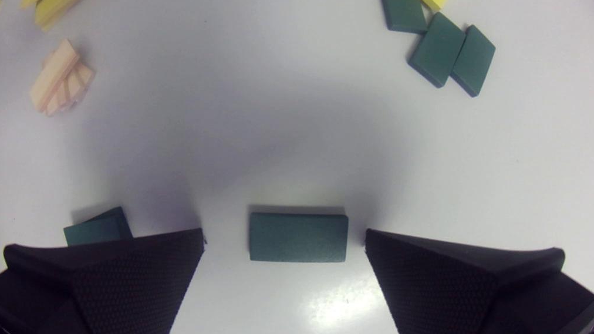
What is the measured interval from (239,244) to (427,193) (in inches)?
3.64

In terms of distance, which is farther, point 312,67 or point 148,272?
point 312,67

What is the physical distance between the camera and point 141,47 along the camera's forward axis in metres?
0.112

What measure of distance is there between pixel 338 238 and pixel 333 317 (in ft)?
0.146

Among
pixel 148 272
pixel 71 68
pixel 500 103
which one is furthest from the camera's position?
pixel 500 103

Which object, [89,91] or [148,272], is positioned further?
[89,91]

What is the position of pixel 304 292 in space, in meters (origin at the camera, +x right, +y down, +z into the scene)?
(0.004, 0.060, 0.118)

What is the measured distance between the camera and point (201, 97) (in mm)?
115

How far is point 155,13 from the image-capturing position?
11.2cm

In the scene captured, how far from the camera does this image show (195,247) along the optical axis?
98mm

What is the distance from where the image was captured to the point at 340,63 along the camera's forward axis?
0.386 ft

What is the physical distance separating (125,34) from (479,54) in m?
0.197

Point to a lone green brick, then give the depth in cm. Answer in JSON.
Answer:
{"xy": [298, 237], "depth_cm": 11.3}

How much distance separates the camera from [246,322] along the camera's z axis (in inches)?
4.60

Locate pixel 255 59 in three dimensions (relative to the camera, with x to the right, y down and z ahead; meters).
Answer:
(-0.019, -0.049, 0.116)

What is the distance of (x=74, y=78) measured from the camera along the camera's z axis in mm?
101

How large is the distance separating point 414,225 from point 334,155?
53mm

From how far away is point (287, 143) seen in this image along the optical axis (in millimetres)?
117
